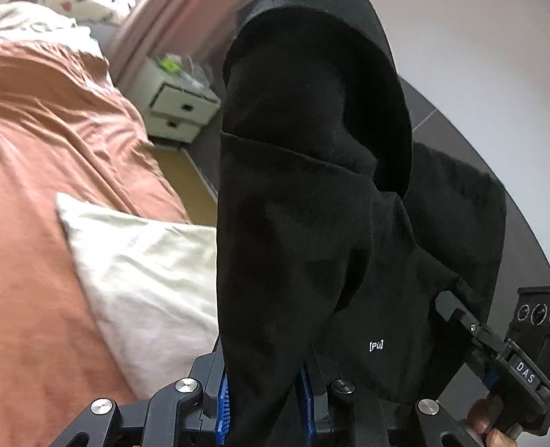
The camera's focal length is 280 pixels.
Can you tell how far the spot at pixel (209, 46) is from the camera?
A. 89.3 inches B. 61.3 inches
B.
Depth reading at the spot at pixel (111, 74)?
A. 98.6 inches B. 24.8 inches C. 49.4 inches
C.
Is the spot at pixel (174, 274) farther from the camera than the spot at pixel (166, 168), or is it the other way around?
A. the spot at pixel (174, 274) B. the spot at pixel (166, 168)
B.
